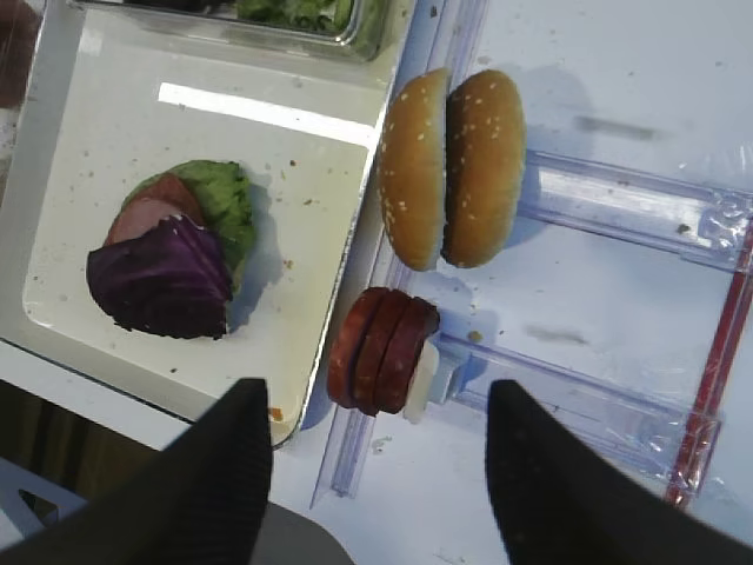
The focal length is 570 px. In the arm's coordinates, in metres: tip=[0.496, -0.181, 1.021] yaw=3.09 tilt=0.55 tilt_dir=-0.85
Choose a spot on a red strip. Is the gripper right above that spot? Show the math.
Red strip: pixel (688, 470)
Where the gripper would land: (527, 330)
Gap right in the picture: about 0.076 m
Gap up in the picture: about -0.065 m
Picture right, in the arm's axes = (cos(yaw), sin(yaw)) = (cos(3.09), sin(3.09)) = (-0.999, 0.052)
Picture up, in the arm's axes = (-sin(yaw), cos(yaw)) = (-0.052, -0.999)
Move = gap right * picture right + gap up * picture up = 0.076 * (-0.999, 0.052) + (-0.065) * (-0.052, -0.999) = (-0.073, 0.069) m
Target = tip + move = (0.496, -0.181) + (-0.073, 0.069) = (0.423, -0.112) m
Length of the move = sqrt((-0.073)^2 + 0.069^2) = 0.100 m
Lined up (within 0.02 m)? 0.100 >= 0.02, so no
